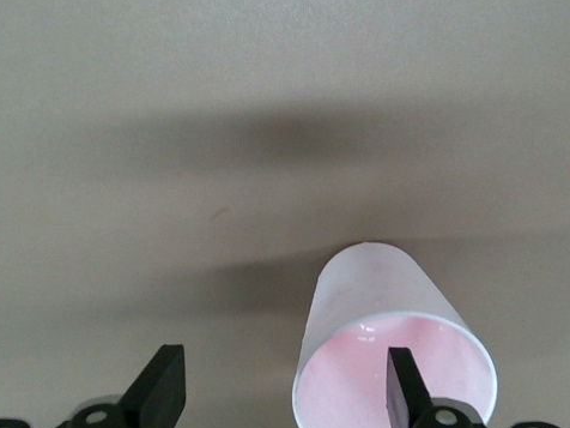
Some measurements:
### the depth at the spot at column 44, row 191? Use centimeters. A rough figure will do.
About 23 centimeters.

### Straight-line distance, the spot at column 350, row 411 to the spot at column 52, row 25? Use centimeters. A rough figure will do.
About 21 centimeters.

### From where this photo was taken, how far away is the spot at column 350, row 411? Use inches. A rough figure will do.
About 7 inches.

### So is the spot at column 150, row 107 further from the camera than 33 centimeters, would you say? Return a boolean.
False

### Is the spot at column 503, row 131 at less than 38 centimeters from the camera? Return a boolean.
True

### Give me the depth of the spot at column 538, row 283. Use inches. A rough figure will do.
About 9 inches.

